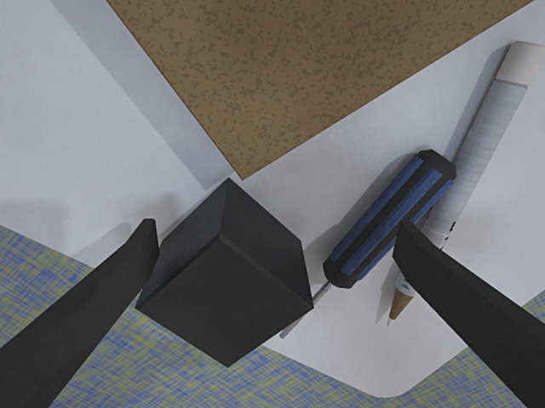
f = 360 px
Input: How far off is the spot at pixel [98, 62] from the marker at pixel [478, 150]? Tell me briefly.
Output: Roughly 150 mm in a straight line.
Input: Verify: the screwdriver at pixel [384, 221] has smaller depth from the camera than the block at pixel [227, 277]. Reply YES or NO.
Output: NO
Input: What's the z-distance of the spot at pixel [249, 195] from the camera? Answer in a sentence.
Output: The spot at pixel [249, 195] sits about 160 mm away.
